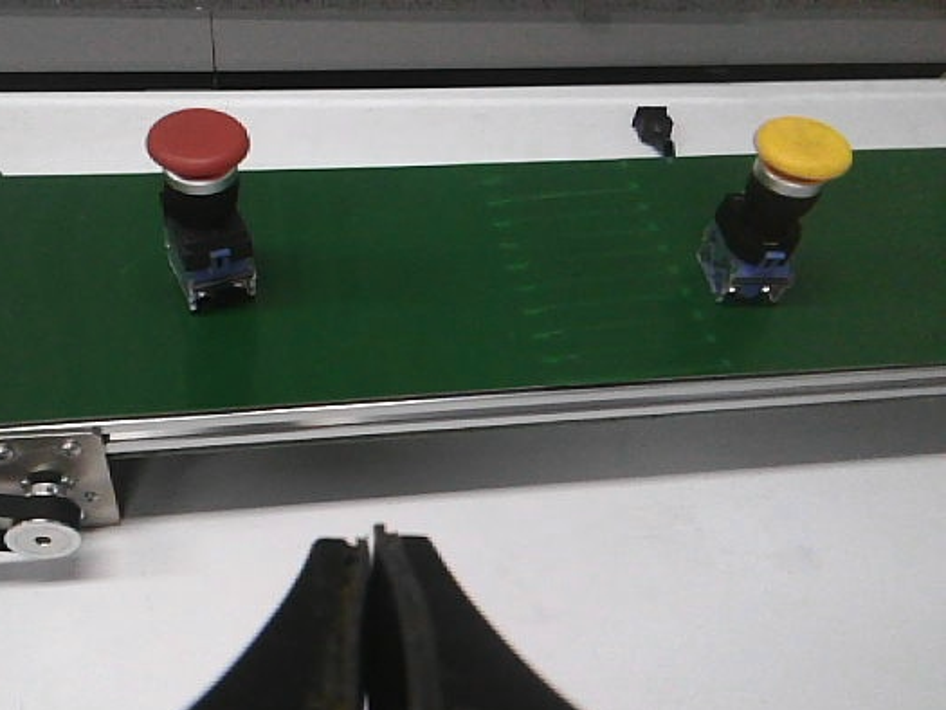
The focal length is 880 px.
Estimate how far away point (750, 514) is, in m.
0.412
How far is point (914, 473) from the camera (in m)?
0.432
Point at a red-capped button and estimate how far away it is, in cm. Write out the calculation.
Pixel: (195, 143)
Opposite edges: (146, 144), (249, 144)
Apparent size = 249 − 146 = 103 px
True size ≈ 3.7 cm
Distance = focal length × true size / apparent size = 880 × 3.7 / 103 = 31.6 cm
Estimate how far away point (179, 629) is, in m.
0.361
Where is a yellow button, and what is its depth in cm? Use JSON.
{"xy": [799, 148], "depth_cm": 34.5}
